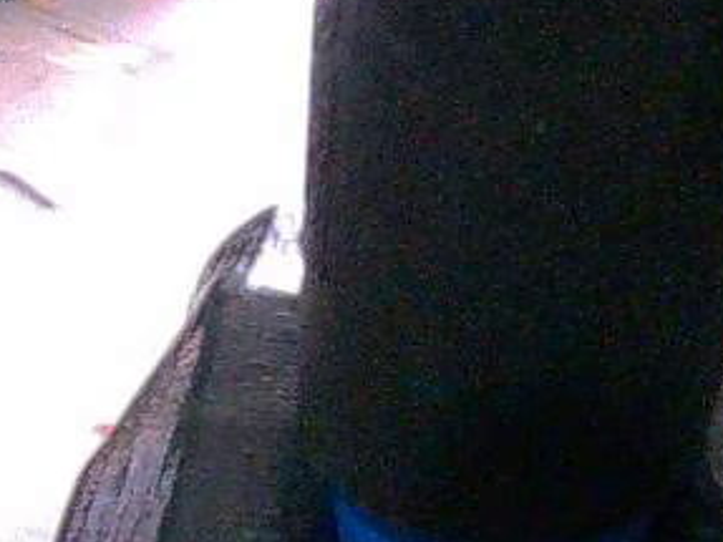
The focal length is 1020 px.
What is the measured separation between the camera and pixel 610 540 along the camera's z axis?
2.42 inches

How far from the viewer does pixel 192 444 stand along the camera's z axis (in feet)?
0.211

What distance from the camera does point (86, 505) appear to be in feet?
0.216

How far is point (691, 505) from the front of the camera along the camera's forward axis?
0.208ft
